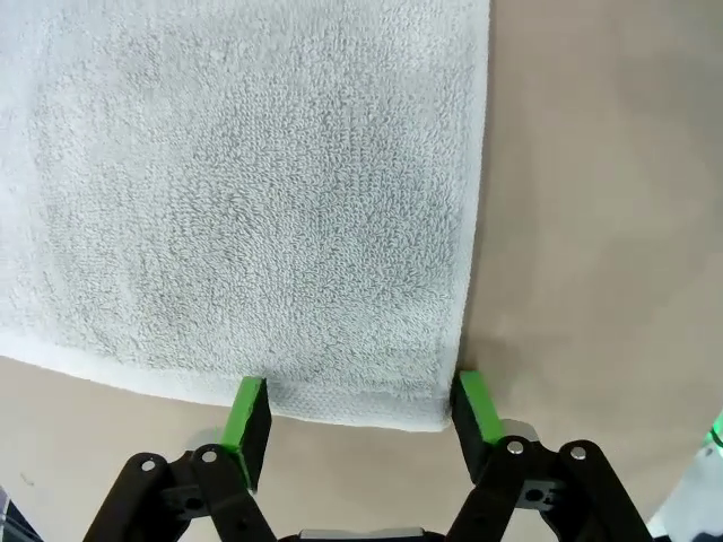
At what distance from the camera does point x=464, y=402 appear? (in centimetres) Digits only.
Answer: 12.6
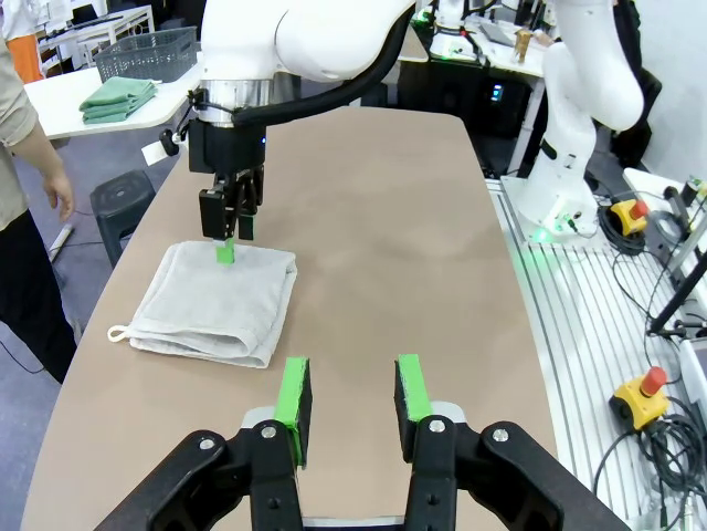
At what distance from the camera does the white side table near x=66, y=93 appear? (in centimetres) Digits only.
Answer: 106.1
